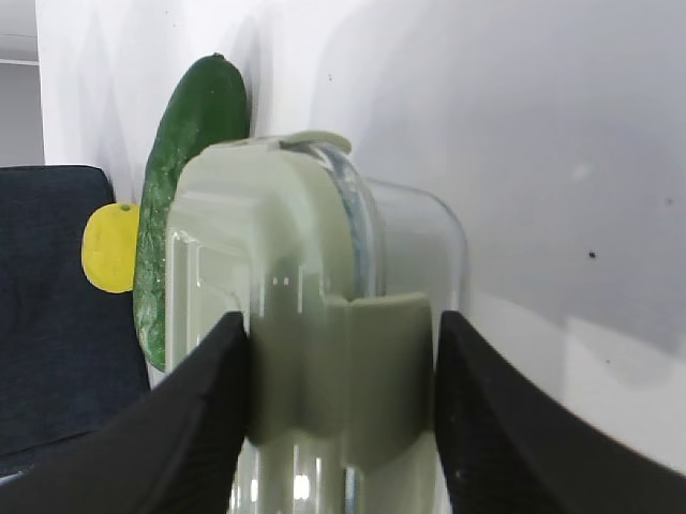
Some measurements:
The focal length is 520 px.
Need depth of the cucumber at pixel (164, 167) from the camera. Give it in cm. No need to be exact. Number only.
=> 25
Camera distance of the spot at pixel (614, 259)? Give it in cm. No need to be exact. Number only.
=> 12
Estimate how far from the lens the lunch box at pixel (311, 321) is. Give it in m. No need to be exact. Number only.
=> 0.10
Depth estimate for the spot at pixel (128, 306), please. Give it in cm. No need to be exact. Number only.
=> 44
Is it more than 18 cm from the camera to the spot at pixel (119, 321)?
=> yes
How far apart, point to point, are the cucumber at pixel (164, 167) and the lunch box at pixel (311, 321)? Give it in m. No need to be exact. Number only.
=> 0.18
